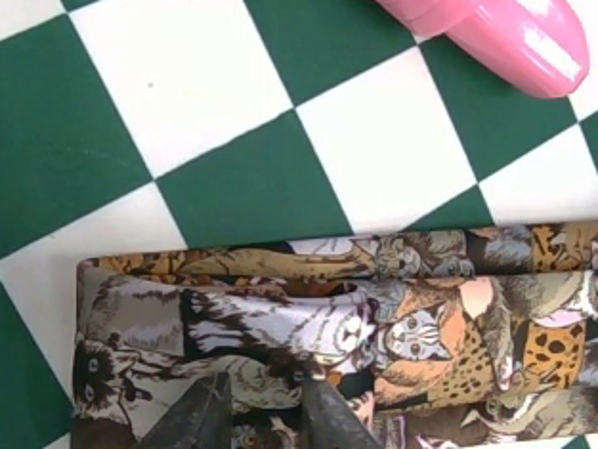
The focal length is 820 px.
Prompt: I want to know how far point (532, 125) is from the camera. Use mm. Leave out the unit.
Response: 217

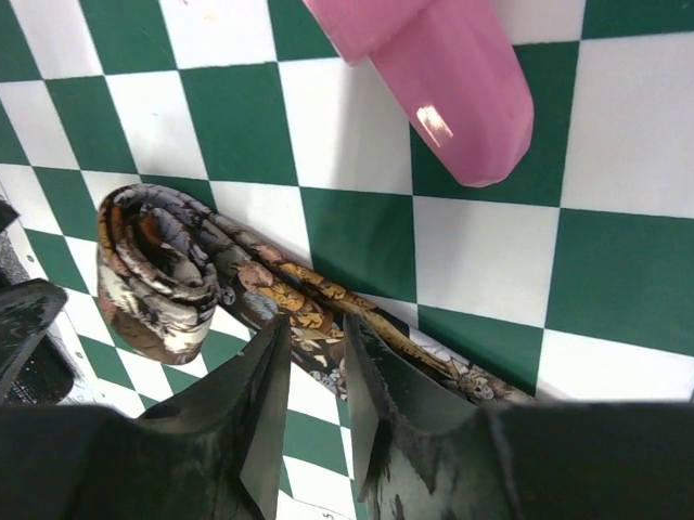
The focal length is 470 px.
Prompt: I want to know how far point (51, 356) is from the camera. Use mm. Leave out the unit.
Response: 309

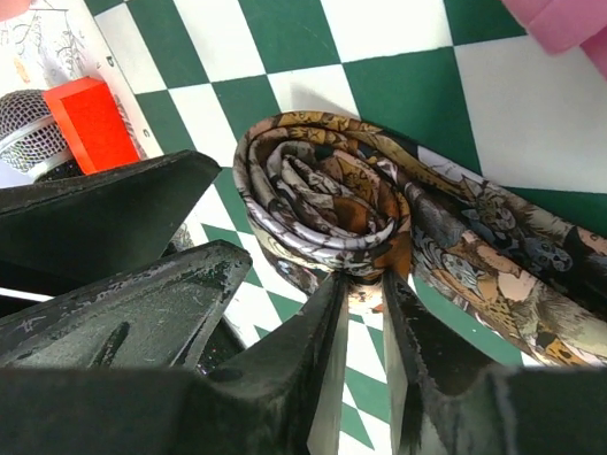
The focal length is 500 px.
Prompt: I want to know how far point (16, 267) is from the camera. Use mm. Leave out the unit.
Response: 177

